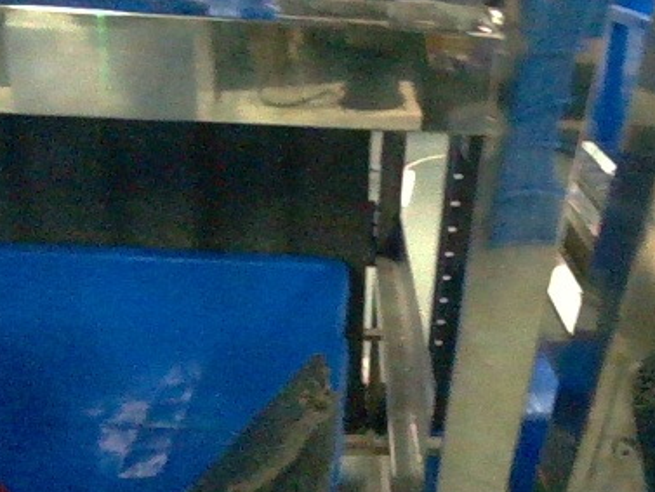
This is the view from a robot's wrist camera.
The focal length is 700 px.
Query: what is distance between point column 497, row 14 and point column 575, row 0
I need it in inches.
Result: Estimated: 2.0 inches.
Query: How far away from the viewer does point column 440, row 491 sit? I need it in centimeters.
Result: I'd estimate 33.3 centimeters.
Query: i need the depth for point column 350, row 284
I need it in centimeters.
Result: Somewhere near 57.8 centimeters.
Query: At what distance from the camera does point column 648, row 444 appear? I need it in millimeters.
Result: Somewhere near 89 millimeters.
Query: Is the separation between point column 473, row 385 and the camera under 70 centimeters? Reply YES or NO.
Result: YES
